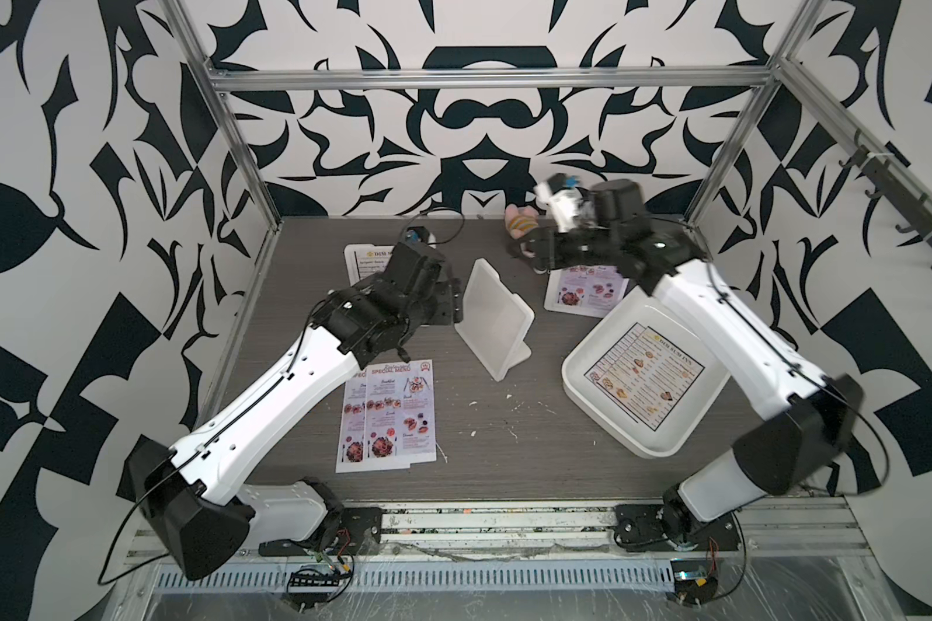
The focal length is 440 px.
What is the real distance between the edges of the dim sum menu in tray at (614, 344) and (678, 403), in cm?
16.8
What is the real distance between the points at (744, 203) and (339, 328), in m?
1.006
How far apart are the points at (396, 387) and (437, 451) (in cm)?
15.6
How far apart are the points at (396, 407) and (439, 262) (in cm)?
46.7
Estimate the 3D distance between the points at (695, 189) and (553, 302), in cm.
54.8
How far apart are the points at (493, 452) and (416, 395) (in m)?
0.190
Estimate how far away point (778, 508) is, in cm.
78.9
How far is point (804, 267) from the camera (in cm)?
87.5
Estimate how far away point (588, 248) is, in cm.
64.4
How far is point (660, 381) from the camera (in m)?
0.925
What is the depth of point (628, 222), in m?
0.588
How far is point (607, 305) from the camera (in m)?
0.999
